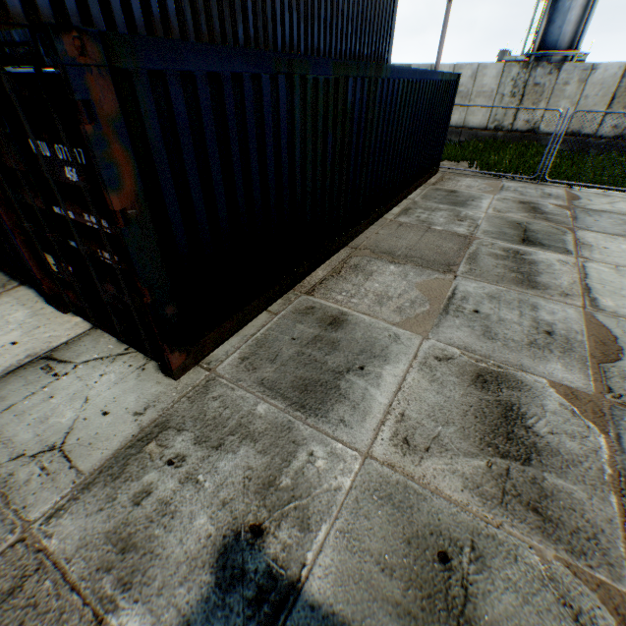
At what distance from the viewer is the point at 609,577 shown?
7.25ft

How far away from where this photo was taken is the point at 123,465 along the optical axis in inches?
110

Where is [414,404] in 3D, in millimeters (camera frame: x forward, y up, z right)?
(3369, -982, 1085)

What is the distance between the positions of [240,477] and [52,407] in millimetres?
2194

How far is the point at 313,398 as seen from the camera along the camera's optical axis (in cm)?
341

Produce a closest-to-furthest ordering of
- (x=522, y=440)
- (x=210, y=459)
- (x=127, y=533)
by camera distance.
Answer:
1. (x=127, y=533)
2. (x=210, y=459)
3. (x=522, y=440)

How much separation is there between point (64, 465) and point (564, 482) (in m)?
4.39

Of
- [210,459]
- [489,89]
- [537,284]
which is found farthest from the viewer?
[489,89]

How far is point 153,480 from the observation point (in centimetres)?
269

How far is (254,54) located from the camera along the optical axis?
311 centimetres

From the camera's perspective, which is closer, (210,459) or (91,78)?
(91,78)

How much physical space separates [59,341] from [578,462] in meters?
5.93

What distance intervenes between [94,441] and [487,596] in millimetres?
3416

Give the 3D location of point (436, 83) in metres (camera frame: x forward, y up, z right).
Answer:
(8.49, 6.20, 3.35)

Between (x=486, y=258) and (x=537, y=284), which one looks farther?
(x=486, y=258)

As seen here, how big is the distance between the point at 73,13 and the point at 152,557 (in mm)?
5810

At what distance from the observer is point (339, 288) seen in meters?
5.23

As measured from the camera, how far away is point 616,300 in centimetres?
507

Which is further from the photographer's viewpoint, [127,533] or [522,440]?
[522,440]

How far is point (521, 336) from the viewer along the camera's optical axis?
4.30m

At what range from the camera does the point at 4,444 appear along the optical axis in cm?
293

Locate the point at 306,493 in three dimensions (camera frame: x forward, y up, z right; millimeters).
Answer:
(2624, -1511, -56)

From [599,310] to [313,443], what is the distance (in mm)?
4957
